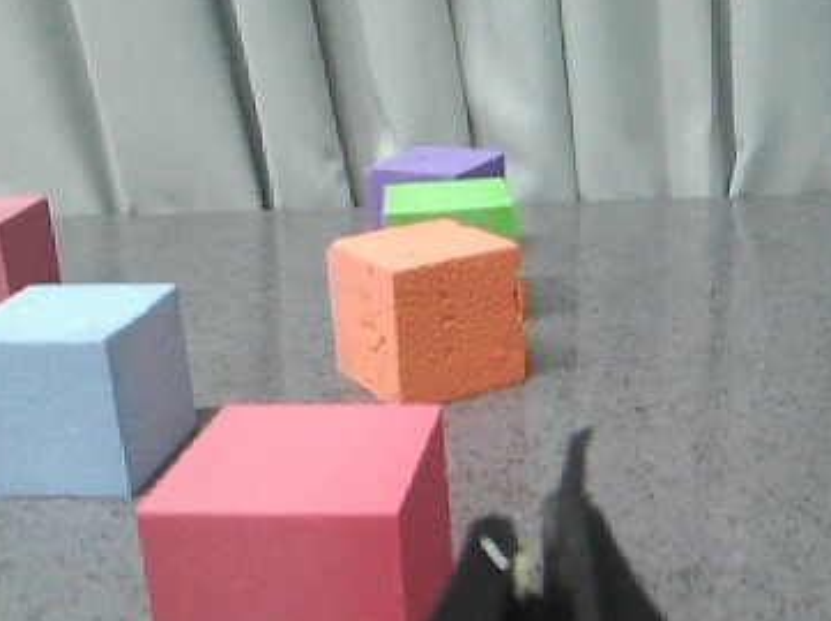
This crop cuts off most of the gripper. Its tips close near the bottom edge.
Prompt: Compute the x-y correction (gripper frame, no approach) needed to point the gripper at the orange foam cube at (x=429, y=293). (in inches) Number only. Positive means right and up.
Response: [-1.6, -3.4]

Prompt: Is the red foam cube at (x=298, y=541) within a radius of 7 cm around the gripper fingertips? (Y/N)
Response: N.

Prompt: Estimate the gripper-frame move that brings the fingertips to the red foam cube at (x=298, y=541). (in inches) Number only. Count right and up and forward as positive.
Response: [-2.1, -2.9, 4.9]

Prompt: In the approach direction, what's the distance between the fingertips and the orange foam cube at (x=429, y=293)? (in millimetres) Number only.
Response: 318

